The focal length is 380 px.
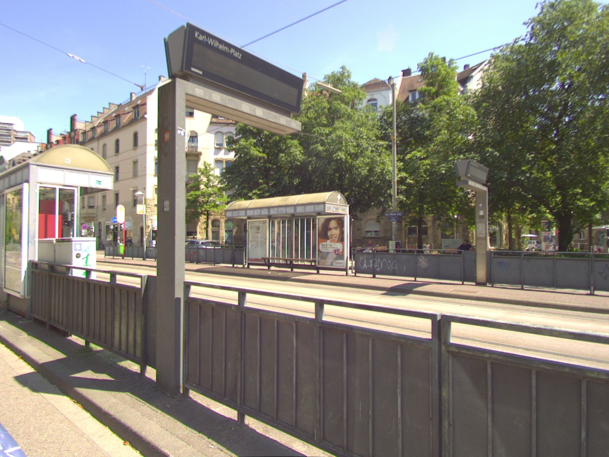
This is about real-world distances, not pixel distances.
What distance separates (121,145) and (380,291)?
46252 mm

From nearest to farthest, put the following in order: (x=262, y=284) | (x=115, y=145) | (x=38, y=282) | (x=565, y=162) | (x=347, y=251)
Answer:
1. (x=38, y=282)
2. (x=262, y=284)
3. (x=347, y=251)
4. (x=565, y=162)
5. (x=115, y=145)

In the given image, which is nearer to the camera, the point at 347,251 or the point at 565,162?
the point at 347,251

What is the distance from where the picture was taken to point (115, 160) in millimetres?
48060

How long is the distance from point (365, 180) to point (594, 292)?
48.7 ft

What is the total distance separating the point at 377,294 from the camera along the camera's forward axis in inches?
403

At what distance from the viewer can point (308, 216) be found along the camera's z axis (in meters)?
14.7

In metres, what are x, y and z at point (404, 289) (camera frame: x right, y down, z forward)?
(2.63, 1.56, 10.16)

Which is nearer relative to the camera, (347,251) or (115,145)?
(347,251)

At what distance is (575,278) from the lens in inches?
375

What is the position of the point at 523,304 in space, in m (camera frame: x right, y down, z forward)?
(4.70, 1.60, 8.48)

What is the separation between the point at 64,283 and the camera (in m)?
4.84

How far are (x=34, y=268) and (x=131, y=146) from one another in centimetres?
4416

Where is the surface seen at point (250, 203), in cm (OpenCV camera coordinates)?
(-220, -99, 1516)

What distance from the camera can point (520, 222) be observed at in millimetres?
35640

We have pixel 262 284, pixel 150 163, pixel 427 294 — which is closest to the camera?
pixel 427 294

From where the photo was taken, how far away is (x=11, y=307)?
6563mm

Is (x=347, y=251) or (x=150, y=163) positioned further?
(x=150, y=163)

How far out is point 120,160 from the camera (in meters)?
47.1

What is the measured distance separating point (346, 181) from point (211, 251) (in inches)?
420

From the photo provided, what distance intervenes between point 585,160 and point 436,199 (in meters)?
8.03

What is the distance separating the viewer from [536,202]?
1963 cm

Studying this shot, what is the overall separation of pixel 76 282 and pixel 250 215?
10157 mm
